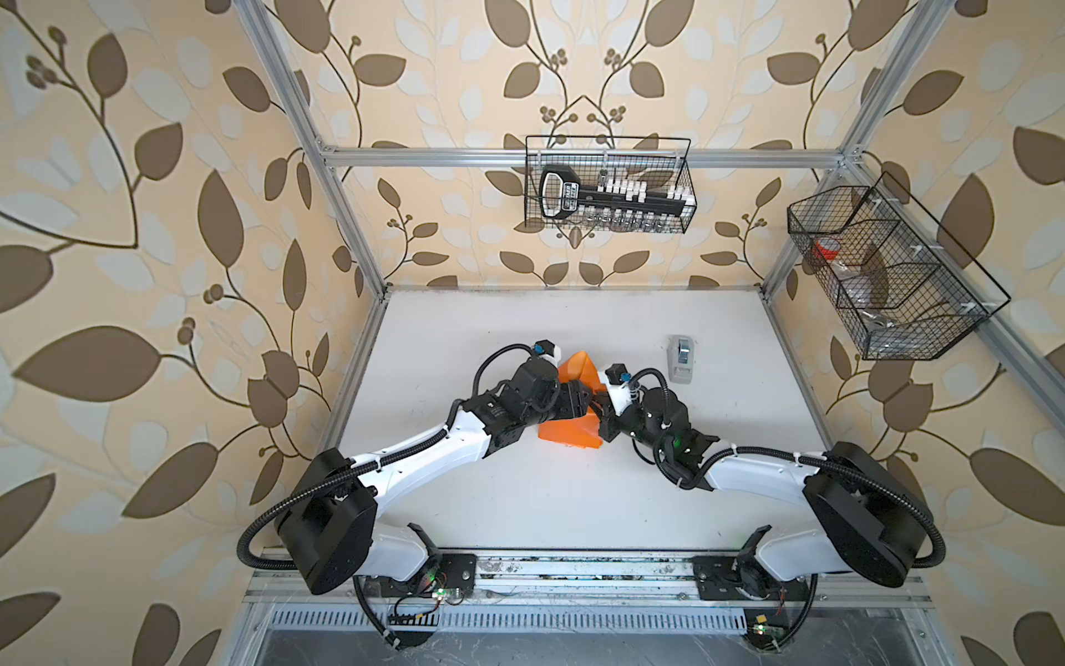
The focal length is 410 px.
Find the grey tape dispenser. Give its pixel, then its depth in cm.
(680, 348), 101.9 cm
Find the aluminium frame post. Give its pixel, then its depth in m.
(379, 283), 1.241 m
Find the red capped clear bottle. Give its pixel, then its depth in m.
(829, 251), 0.898 m
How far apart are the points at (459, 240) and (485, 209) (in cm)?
13.3
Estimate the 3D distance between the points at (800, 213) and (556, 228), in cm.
56.8
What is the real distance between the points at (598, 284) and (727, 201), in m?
0.419
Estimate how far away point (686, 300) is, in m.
1.234
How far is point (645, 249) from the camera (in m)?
1.158
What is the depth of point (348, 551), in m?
0.423
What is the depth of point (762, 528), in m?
0.682
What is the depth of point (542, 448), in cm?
92.2
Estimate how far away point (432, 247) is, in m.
1.144
